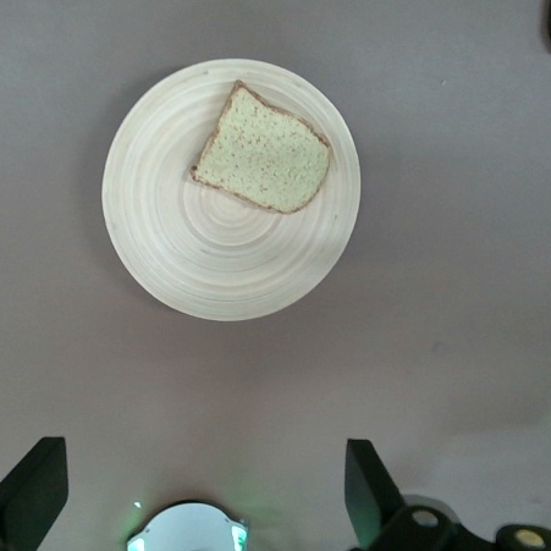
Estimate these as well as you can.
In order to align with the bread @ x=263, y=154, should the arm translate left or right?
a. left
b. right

b

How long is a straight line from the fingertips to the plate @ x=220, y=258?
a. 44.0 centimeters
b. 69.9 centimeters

a

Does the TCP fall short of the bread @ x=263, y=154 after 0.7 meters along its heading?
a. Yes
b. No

b

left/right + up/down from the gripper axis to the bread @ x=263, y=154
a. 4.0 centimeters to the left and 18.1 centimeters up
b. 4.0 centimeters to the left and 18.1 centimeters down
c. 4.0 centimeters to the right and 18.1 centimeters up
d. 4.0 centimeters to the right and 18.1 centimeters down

c

